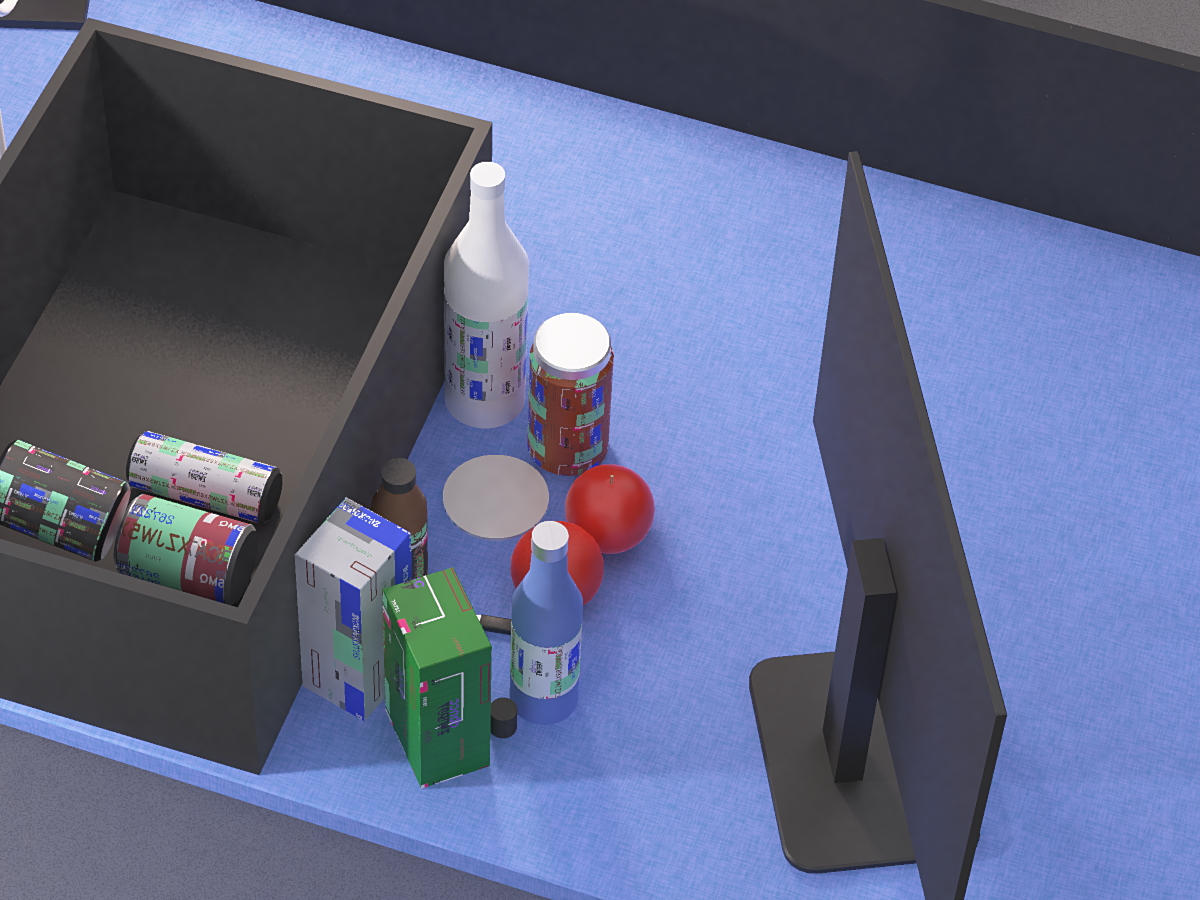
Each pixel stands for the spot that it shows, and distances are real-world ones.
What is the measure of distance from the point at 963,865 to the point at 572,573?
1.798 feet

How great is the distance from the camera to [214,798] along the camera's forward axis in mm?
3596

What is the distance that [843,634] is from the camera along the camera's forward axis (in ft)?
8.836

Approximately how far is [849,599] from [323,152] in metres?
0.740

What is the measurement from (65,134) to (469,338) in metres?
0.436

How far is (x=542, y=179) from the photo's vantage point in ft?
10.647

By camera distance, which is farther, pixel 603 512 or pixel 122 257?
pixel 122 257

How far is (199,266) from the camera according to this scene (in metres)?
3.152

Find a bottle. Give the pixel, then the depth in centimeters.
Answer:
(546, 632), 272.8 centimeters

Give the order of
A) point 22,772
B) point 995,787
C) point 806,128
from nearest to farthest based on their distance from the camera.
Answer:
point 995,787 → point 806,128 → point 22,772

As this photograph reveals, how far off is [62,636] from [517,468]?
0.488 metres

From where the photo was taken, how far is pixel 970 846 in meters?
2.423

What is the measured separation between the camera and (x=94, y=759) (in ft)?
11.885

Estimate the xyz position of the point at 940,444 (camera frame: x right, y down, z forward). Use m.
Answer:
(0.318, -0.005, 3.049)

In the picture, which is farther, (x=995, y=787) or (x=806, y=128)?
(x=806, y=128)

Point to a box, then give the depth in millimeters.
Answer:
[348, 604], 2708 millimeters

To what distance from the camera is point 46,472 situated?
2.804 metres

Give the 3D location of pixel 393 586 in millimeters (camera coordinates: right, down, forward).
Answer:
(-171, 113, 2701)

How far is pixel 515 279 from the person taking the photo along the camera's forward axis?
2.902 meters
